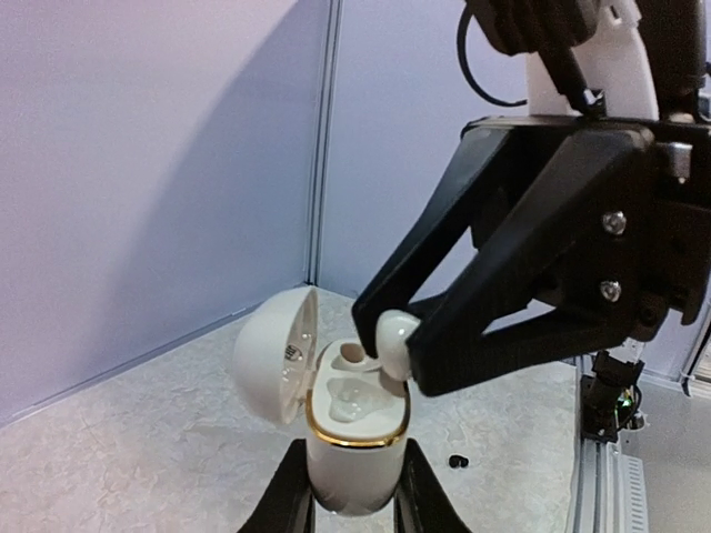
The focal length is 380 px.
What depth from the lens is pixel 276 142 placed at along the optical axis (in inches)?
32.87

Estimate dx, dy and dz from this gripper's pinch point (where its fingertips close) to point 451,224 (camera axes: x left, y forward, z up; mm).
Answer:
(-26, 6, 62)

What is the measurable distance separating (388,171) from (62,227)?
0.713m

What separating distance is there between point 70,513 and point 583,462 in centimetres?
69.4

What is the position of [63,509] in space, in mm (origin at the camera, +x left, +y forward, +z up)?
(338, 286, -291)

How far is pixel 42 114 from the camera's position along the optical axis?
377 millimetres

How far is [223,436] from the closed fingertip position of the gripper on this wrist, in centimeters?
45.9

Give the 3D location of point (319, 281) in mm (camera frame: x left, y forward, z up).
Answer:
(95, 1094, -59)

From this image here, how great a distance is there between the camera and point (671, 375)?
0.640 metres

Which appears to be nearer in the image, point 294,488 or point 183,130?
point 294,488

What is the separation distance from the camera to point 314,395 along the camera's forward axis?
0.079 meters

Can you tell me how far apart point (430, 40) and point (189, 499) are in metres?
0.974

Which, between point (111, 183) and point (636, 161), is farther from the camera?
point (111, 183)

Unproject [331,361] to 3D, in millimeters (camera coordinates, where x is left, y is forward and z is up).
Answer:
(5, 91, -25)

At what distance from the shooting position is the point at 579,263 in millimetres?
90

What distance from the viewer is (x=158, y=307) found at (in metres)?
0.649

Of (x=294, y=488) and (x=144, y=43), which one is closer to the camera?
(x=294, y=488)

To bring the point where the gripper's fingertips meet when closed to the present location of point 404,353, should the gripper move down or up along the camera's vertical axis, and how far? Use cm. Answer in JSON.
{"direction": "up", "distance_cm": 3.3}

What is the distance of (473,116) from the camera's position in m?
0.768

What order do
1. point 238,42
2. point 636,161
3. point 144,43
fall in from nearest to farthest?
point 636,161 → point 144,43 → point 238,42

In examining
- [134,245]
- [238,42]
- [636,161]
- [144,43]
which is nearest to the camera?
[636,161]

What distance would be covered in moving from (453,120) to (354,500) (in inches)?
33.27

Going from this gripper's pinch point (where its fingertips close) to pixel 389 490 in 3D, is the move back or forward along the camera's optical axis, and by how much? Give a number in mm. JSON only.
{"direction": "back", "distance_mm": 20}

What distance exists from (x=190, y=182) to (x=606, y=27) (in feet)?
2.266

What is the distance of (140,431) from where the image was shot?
0.441 metres

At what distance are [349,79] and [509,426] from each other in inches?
33.87

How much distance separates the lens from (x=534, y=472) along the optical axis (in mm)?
434
